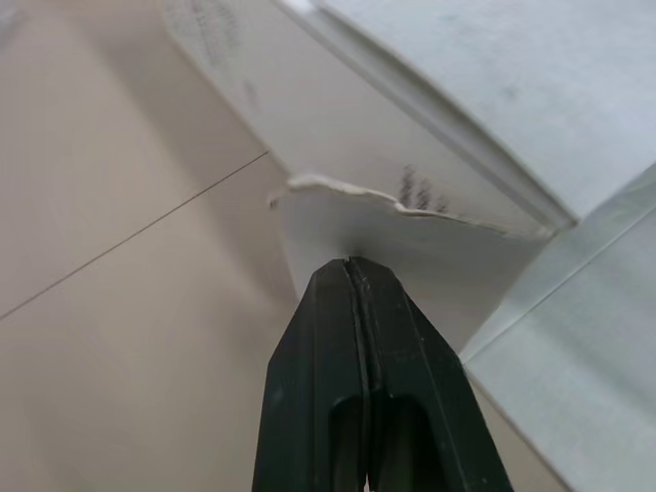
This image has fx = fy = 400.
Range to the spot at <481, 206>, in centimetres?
Approximately 8.7 cm.
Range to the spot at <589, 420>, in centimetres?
Approximately 15.2 cm.
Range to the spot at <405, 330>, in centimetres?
Approximately 6.7 cm.
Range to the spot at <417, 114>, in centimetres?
Approximately 9.4 cm.
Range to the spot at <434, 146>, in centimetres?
Approximately 9.4 cm.
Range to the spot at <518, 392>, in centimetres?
Approximately 15.9 cm.
